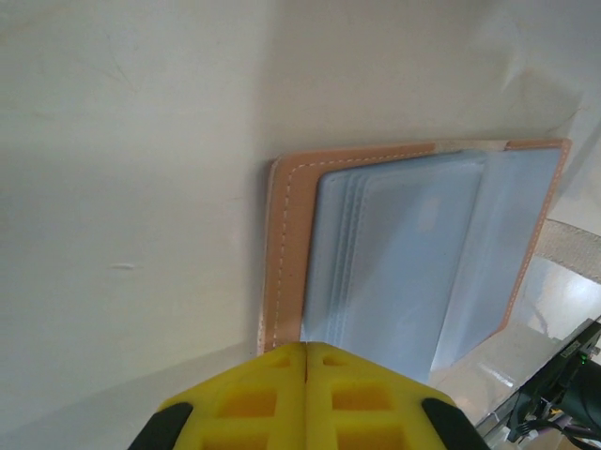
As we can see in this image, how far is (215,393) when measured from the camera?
67mm

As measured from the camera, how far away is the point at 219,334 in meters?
0.09

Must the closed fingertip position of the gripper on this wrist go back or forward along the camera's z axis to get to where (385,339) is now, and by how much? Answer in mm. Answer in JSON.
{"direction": "forward", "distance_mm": 26}

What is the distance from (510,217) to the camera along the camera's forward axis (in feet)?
0.49

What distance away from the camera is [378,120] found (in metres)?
0.10

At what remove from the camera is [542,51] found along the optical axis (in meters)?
0.13

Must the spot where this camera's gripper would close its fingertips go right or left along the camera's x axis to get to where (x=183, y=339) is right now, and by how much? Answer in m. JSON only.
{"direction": "left", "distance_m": 0.028}

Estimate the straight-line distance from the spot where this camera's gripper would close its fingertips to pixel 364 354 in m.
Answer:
0.03

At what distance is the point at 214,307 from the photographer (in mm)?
86

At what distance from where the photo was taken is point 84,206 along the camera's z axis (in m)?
0.06

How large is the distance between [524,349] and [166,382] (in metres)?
0.29

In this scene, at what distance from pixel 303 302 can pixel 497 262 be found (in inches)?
4.13

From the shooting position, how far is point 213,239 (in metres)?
0.08

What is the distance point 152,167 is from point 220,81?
20 millimetres

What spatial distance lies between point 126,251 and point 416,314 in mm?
96

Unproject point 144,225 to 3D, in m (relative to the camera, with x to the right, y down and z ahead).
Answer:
(-0.029, 0.000, 0.069)

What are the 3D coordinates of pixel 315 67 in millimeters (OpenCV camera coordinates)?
(3, -34, 79)

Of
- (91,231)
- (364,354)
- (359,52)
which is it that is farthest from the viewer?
(364,354)

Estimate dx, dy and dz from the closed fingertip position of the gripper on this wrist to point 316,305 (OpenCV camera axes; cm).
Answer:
(0.3, -1.4, 0.1)

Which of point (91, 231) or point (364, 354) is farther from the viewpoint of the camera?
point (364, 354)

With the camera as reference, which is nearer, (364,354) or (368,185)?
(368,185)

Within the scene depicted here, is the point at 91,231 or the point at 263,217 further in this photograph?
the point at 263,217

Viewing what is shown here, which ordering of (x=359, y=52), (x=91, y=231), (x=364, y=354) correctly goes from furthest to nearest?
1. (x=364, y=354)
2. (x=359, y=52)
3. (x=91, y=231)

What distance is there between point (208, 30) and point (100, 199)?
35mm

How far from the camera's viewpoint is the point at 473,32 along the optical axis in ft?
0.35

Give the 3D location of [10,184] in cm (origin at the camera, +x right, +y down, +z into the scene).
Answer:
(-4.3, -0.6, 5.5)
